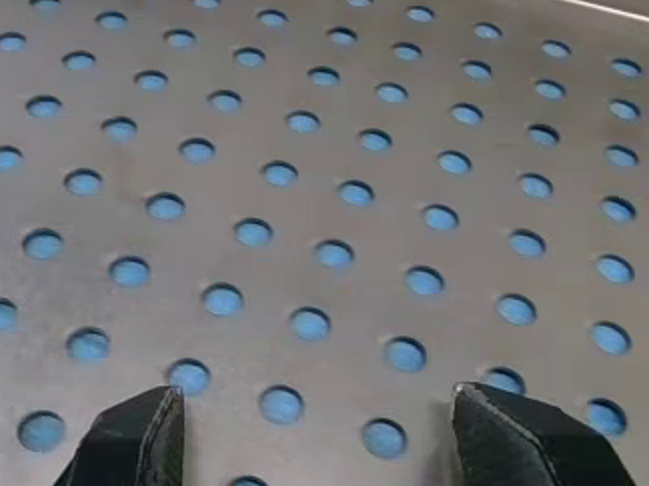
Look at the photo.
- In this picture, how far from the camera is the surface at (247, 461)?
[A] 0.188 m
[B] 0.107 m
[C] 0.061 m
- [B]
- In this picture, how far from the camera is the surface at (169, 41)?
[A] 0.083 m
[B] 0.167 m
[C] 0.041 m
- [B]
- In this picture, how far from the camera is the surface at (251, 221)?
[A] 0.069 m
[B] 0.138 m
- [B]
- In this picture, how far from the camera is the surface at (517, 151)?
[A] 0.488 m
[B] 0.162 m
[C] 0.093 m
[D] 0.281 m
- [B]
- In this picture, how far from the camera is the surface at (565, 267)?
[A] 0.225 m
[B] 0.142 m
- [B]
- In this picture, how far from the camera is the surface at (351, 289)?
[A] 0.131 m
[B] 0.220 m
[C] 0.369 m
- [A]
